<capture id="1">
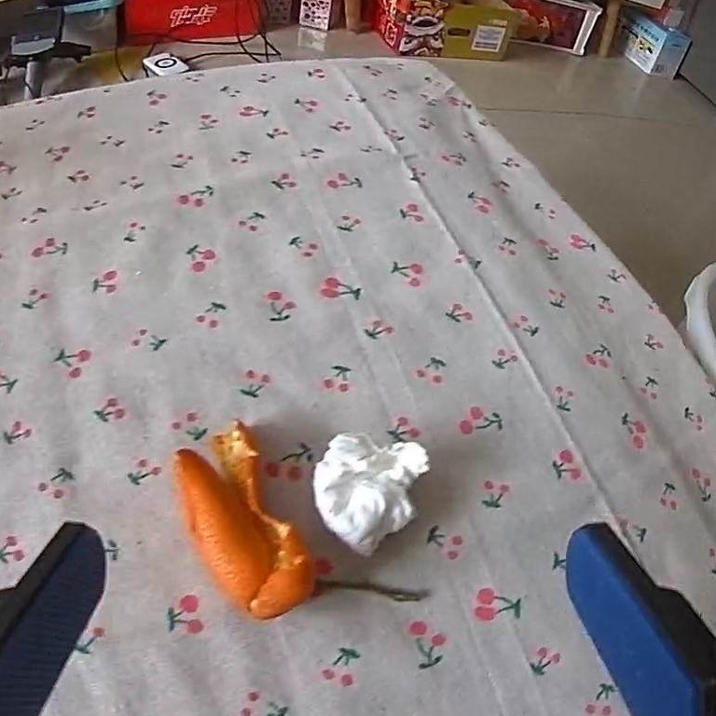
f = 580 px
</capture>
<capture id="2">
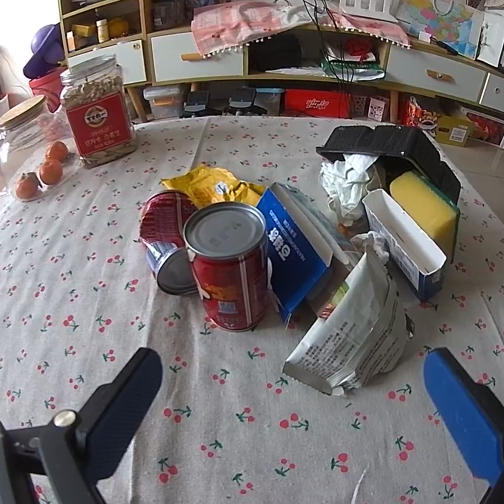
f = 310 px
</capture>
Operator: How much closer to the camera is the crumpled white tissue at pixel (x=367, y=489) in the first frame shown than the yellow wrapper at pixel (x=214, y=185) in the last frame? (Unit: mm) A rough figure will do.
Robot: 136 millimeters
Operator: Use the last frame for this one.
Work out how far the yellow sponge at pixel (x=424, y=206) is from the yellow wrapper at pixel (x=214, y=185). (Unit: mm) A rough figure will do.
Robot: 217 millimeters
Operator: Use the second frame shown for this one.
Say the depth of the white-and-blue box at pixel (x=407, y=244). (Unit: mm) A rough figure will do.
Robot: 232 millimeters
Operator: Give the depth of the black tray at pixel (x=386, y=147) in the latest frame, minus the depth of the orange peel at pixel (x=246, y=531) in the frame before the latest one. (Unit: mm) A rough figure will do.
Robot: 45 millimeters
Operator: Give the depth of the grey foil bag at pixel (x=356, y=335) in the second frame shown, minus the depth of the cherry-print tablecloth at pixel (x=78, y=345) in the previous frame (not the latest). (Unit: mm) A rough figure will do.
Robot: -30 millimeters
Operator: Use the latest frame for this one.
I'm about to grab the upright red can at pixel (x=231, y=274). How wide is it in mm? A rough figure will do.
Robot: 47 millimeters
